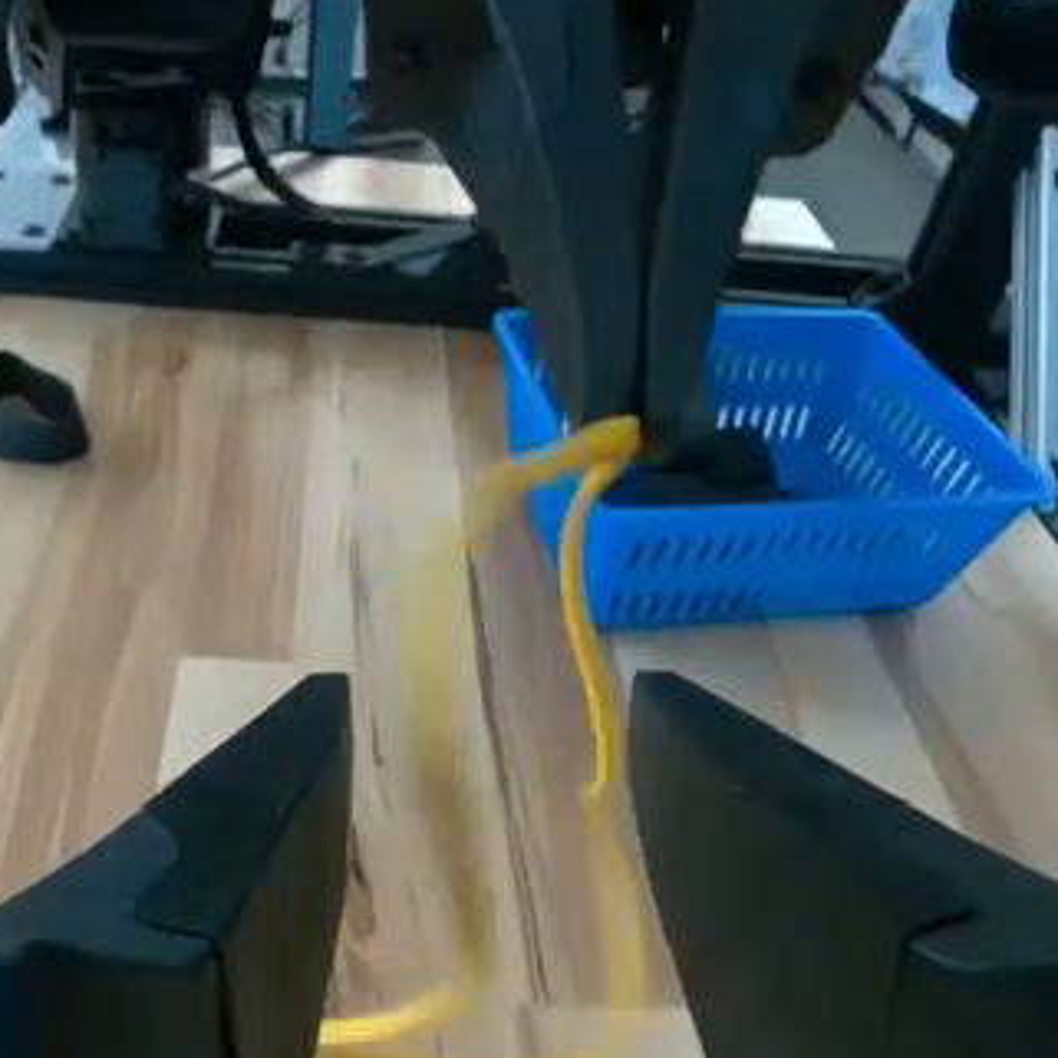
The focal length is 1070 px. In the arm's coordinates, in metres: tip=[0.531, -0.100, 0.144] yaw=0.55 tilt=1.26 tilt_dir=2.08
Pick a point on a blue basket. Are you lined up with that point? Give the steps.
Blue basket: at (871, 545)
Going straight down, the gripper lands: below the picture
Gap right in the picture ≈ 0.144 m
Gap up in the picture ≈ 0.181 m
Picture right, in the arm's axes = (cos(yaw), sin(yaw)) = (cos(0.55), sin(0.55)) = (0.853, 0.523)
Picture up, in the arm's axes = (-sin(yaw), cos(yaw)) = (-0.523, 0.853)
Move = gap right · picture right + gap up · picture up = 0.144 · (0.853, 0.523) + 0.181 · (-0.523, 0.853) = (0.028, 0.230) m
New position = tip + move = (0.531, -0.100) + (0.028, 0.230) = (0.559, 0.130) m
Length of the move = √(0.028² + 0.230²) = 0.232 m
Lined up (within 0.02 m)? 0.232 ≥ 0.02, so no
